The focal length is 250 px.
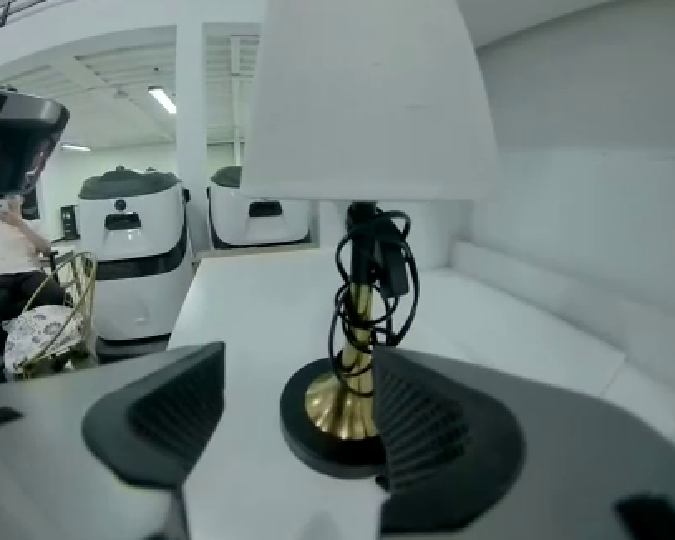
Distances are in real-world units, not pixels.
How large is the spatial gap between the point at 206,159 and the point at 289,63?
6.709ft

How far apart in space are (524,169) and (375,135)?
49.7 cm

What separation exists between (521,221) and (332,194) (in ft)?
1.685

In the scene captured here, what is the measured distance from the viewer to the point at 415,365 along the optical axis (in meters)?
0.079

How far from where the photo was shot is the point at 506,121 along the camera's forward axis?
0.408 metres

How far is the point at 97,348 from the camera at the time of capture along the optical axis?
92.5cm

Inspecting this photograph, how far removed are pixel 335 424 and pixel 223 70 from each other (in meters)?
3.736

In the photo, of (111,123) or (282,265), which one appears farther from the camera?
(111,123)

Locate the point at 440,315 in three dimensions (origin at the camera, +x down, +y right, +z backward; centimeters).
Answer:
(7.6, 16.7, -40.3)

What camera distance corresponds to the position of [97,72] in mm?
1609

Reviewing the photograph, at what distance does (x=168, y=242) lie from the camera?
3.340ft

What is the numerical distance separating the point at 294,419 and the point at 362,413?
0.197 feet

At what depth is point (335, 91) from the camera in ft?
0.264

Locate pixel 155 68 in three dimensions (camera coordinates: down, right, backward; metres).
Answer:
(-2.479, -2.266, -2.025)

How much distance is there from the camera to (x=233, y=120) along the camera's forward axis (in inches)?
127.72

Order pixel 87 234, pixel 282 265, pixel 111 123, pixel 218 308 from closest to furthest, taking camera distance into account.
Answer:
1. pixel 218 308
2. pixel 282 265
3. pixel 87 234
4. pixel 111 123

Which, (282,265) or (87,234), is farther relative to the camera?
(87,234)

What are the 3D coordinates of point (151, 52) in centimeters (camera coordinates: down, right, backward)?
(-238.0, -204.0, -168.6)

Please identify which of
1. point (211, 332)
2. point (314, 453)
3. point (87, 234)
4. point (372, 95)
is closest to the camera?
point (372, 95)

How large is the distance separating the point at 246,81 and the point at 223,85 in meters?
0.402

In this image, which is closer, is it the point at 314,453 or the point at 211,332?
the point at 314,453

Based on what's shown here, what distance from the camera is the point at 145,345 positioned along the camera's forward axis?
39.98 inches

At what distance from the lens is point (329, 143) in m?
0.085
